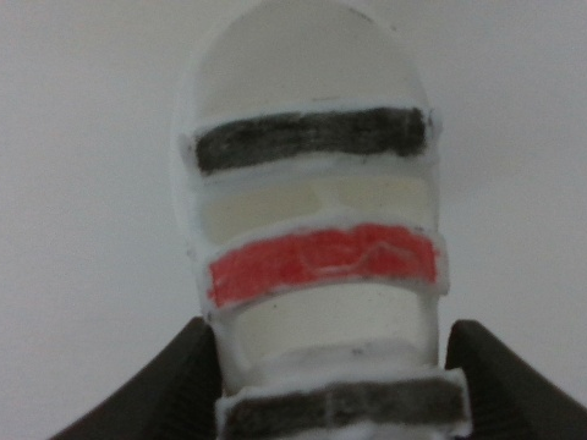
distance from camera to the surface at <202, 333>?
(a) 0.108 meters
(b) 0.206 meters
(a)

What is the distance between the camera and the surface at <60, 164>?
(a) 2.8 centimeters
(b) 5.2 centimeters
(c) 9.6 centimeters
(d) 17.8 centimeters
(d)

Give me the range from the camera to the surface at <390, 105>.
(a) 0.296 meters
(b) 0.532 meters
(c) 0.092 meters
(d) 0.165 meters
(c)

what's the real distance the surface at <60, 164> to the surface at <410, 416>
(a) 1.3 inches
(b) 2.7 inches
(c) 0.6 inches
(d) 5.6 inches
(d)

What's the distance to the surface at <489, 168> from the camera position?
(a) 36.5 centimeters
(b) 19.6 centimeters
(b)

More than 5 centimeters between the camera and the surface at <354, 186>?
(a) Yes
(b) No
(a)

